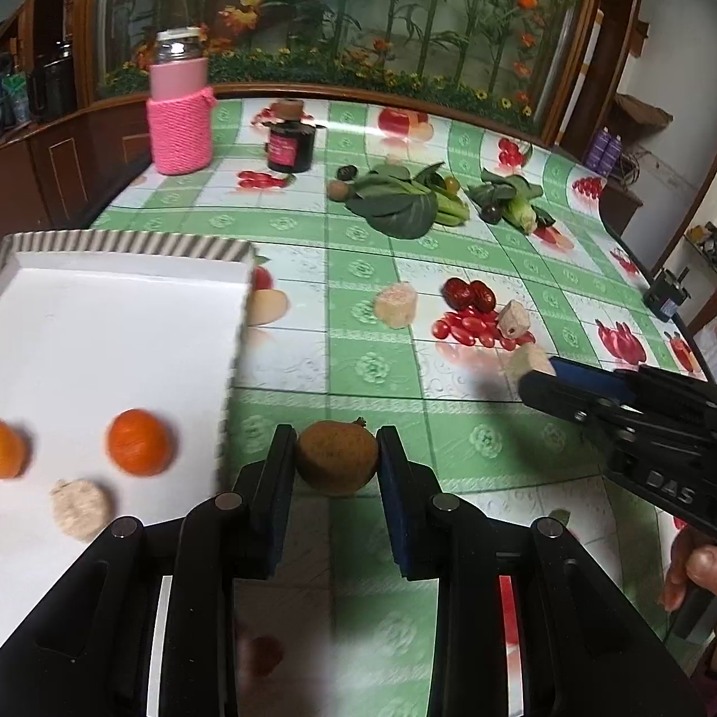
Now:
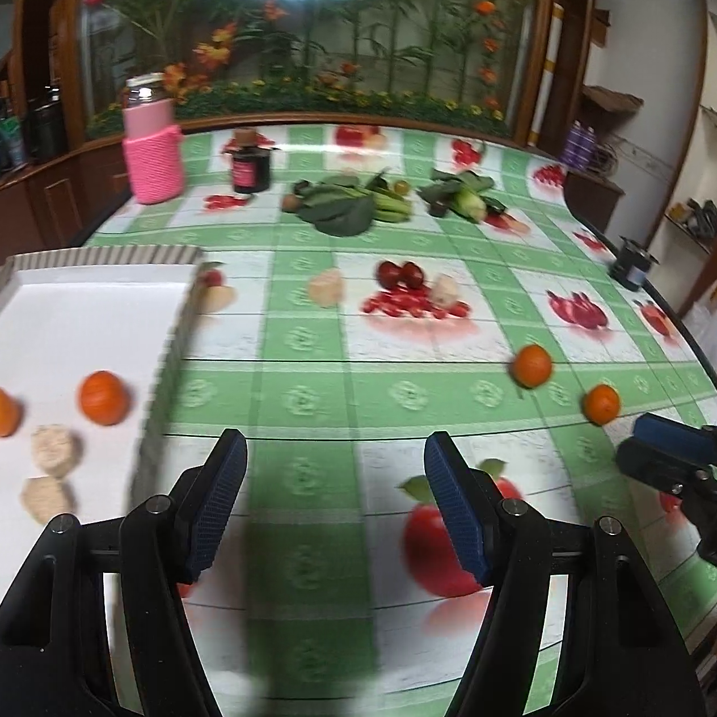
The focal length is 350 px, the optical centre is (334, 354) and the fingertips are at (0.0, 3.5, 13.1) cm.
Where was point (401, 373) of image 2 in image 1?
[477, 415]
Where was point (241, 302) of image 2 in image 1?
[297, 313]
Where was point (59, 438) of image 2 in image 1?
[89, 499]
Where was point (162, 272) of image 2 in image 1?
[201, 268]
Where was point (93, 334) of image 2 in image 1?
[115, 344]
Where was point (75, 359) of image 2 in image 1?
[92, 377]
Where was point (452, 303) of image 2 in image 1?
[522, 334]
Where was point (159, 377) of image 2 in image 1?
[224, 416]
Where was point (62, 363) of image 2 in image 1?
[76, 381]
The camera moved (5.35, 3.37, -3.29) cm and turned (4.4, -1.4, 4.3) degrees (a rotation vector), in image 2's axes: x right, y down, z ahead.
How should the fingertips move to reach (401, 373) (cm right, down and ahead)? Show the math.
Same point in image 1: (477, 415)
Lens distortion: too large to triangulate
Depth by eye ≈ 23.1 cm
Right of the camera = (x - centre x) × depth / focal length = (401 - 334) × 23.1 / 350 = 4.4 cm
Down from the camera = (y - centre y) × depth / focal length = (373 - 354) × 23.1 / 350 = 1.3 cm
Offset = (right, down, depth) - fingertips = (4.4, 1.3, 23.1) - (0.0, 3.5, 13.1) = (4.4, -2.2, 10.0) cm
Between the fingers? no
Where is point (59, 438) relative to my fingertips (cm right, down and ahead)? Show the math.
Same point in image 1: (89, 499)
Lens distortion: too large to triangulate
Depth by eye ≈ 14.8 cm
Right of the camera ≈ -15.5 cm
Down from the camera ≈ 4.7 cm
Offset = (right, down, depth) - fingertips = (-15.5, 4.7, 14.8) - (0.0, 3.5, 13.1) = (-15.5, 1.2, 1.7) cm
Between the fingers? no
